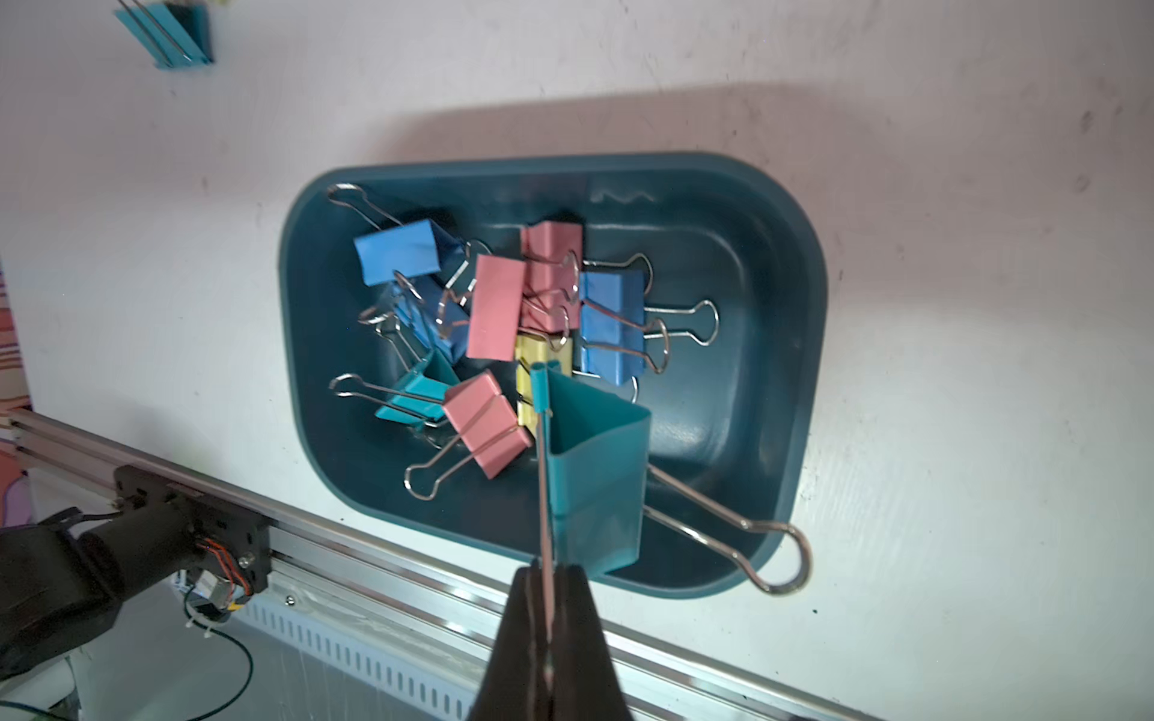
Any idea how wide the pink clip @ (494,313) is (cm)? Don't use digits. -> three centimetres
Which object, the teal binder clip @ (170,28) or the dark teal storage box @ (723,231), has more distance to the camera? -> the teal binder clip
From the camera, how far is the pink clip @ (494,313) (cm)? Don't use digits. -> twenty-two centimetres
